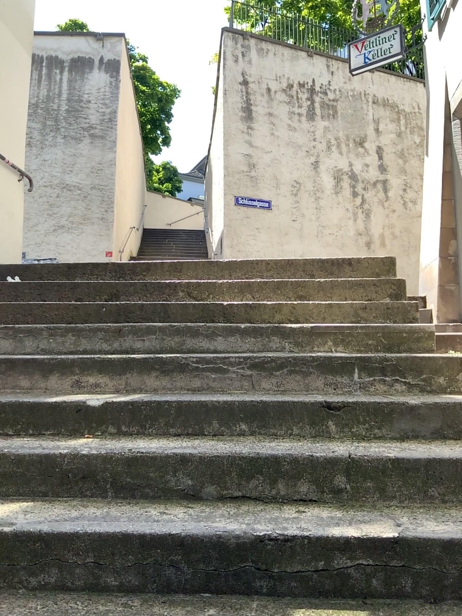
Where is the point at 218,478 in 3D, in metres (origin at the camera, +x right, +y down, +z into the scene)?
(-0.04, 0.58, 1.74)

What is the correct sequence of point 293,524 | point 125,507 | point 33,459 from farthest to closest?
point 33,459
point 125,507
point 293,524

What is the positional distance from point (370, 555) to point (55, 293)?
8.70 ft

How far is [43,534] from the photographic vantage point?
144 centimetres

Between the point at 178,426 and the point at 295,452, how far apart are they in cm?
48

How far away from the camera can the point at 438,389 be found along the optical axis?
2176 mm

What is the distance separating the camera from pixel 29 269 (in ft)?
12.1

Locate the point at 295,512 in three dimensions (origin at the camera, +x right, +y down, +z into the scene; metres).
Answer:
(0.19, 0.63, 1.56)

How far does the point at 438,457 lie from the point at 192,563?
2.92ft

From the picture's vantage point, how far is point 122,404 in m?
2.13

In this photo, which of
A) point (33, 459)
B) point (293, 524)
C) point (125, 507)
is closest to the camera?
point (293, 524)

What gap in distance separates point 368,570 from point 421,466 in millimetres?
478

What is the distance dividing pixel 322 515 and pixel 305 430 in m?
0.46

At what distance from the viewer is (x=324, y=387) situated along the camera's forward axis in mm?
2203

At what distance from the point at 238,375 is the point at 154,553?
1.01m

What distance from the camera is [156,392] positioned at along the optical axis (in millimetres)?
2199

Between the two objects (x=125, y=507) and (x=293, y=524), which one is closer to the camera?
(x=293, y=524)

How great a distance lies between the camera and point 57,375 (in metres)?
2.38

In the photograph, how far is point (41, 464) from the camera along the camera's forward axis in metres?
1.79

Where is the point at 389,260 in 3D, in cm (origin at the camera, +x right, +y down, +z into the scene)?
(104, -30, 338)

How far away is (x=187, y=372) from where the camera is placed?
2.37 meters

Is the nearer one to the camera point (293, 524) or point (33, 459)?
point (293, 524)
